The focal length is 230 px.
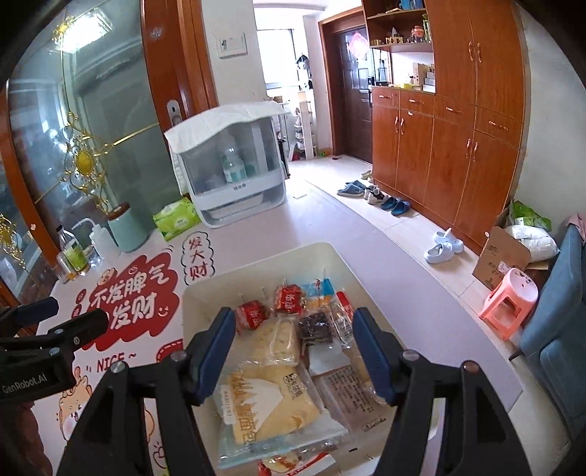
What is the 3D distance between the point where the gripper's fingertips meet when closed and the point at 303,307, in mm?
183

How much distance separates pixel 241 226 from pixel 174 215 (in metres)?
0.199

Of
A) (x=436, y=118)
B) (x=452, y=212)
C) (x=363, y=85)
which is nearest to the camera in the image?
(x=436, y=118)

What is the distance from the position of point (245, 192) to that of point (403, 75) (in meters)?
1.994

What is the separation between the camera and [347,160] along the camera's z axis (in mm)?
2800

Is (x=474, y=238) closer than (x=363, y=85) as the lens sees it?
Yes

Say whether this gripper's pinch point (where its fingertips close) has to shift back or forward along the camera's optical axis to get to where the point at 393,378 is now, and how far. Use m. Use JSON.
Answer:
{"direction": "back", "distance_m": 0.064}

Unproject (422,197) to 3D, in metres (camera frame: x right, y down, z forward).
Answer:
(1.048, -0.444, 1.567)

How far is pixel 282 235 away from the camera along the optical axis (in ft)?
1.663

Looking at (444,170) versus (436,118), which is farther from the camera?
(444,170)

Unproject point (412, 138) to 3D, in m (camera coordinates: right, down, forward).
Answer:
(0.922, -0.879, 1.393)

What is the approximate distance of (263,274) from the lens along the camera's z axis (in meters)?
0.336

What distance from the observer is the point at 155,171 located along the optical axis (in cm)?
57.2

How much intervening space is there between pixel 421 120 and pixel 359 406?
176.9 cm

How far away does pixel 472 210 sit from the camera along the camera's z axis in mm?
1161

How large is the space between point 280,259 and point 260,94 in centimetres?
53.4

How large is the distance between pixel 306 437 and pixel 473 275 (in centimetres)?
151.3

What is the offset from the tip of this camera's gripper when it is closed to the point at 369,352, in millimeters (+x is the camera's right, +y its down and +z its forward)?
(32, 7, -43)

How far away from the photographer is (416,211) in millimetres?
1692

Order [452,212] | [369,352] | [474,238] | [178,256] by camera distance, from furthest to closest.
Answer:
[452,212]
[474,238]
[178,256]
[369,352]

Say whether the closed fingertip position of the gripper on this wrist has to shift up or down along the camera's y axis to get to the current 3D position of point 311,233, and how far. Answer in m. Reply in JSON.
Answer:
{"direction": "up", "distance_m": 0.077}

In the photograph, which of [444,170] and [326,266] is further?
[444,170]

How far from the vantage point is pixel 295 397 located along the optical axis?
0.197 metres

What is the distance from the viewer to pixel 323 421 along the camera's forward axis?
6.83 inches

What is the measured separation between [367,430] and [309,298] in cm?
19.9

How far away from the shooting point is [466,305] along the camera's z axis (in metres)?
0.991

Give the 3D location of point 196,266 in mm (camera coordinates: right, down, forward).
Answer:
(-216, 32, 465)
